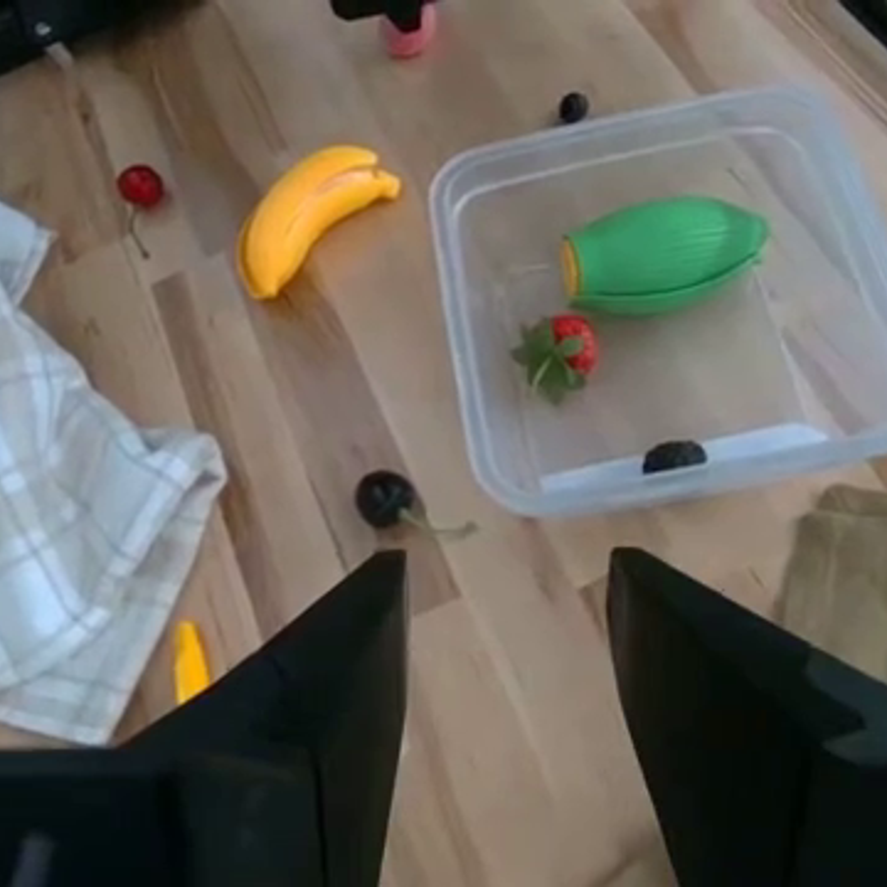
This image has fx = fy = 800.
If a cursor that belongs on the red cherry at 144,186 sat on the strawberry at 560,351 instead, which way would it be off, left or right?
right
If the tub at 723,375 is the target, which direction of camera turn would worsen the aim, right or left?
left
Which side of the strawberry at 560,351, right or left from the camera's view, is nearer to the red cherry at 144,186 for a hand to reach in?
left
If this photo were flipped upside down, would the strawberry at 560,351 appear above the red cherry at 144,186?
yes
